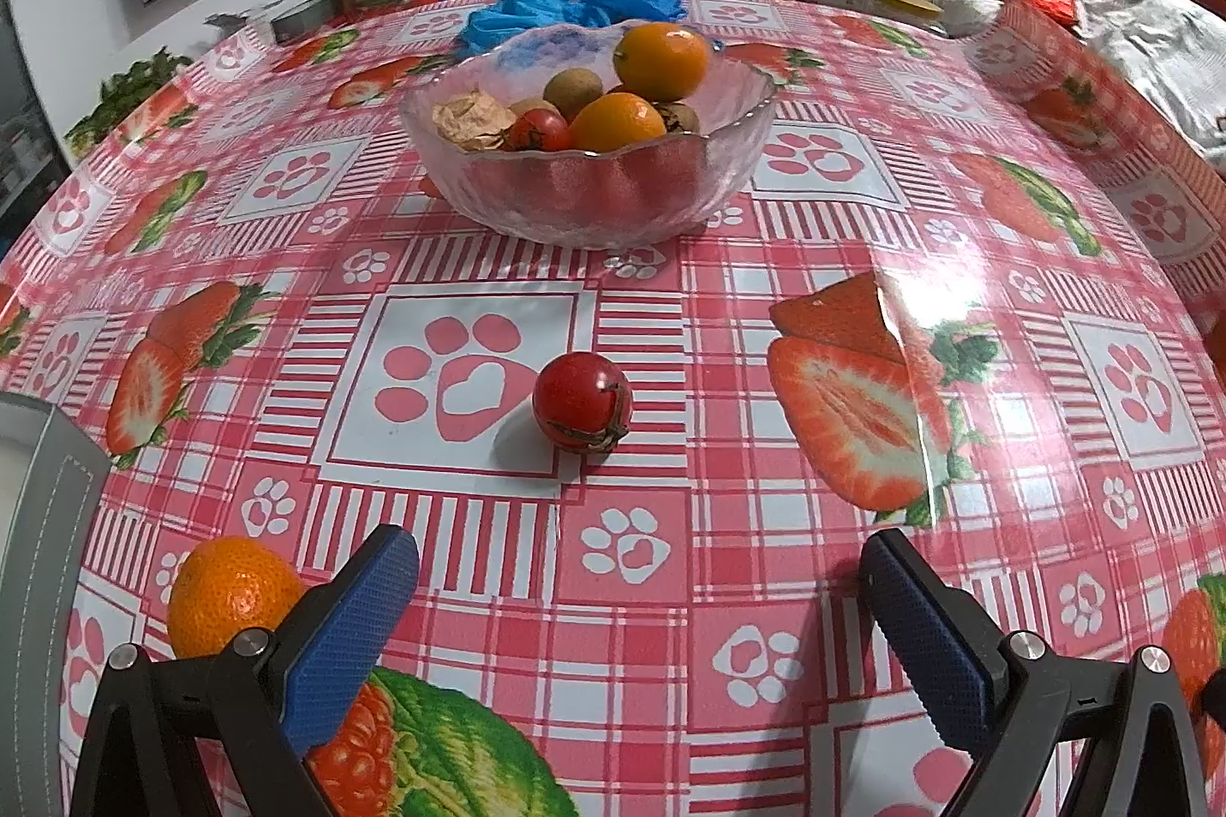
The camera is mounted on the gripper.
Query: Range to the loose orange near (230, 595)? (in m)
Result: It's roughly 0.076 metres from the lens.
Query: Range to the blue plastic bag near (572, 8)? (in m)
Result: It's roughly 0.305 metres from the lens.
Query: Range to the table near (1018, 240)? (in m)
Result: It's roughly 0.188 metres from the lens.
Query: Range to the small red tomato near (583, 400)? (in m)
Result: It's roughly 0.116 metres from the lens.
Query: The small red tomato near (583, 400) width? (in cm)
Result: About 2.3 centimetres.
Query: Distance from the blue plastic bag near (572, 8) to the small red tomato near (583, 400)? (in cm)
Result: I get 32.8 centimetres.
